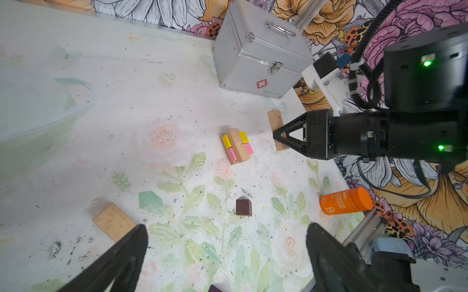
The approach-axis offset between the TCP and the orange bottle seen at x=350, y=201 is 24 cm.
Lining my fingers up with the orange bottle seen at x=350, y=201 takes a sideways move of 31 cm to the right.
